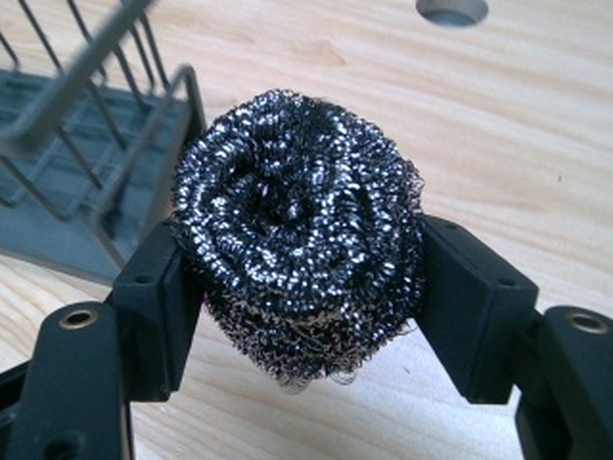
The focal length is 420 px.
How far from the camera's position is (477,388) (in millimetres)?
82

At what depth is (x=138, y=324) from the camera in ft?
0.237

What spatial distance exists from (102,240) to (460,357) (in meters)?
0.128

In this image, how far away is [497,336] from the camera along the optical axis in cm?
7.8

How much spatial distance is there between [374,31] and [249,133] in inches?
9.39

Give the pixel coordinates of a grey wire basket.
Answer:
[10,161]

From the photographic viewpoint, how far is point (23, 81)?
21.2 cm

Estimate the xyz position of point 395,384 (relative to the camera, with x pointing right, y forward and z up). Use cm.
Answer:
(3.5, 17.0, -6.2)

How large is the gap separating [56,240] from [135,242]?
0.135 ft

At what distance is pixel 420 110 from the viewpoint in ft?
0.819

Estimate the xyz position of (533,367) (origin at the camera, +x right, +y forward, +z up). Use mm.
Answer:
(38, 73, -23)

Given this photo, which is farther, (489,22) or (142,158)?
(489,22)

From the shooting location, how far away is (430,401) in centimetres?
16.7

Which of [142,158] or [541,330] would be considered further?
[142,158]

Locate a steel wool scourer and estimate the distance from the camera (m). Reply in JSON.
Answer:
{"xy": [301, 250], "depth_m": 0.080}

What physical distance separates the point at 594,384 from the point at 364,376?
12.0 cm

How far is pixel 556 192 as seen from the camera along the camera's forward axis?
220mm

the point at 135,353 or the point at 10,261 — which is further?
the point at 10,261

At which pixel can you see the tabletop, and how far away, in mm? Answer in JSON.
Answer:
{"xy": [556, 144], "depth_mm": 236}

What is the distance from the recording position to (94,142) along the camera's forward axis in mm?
189
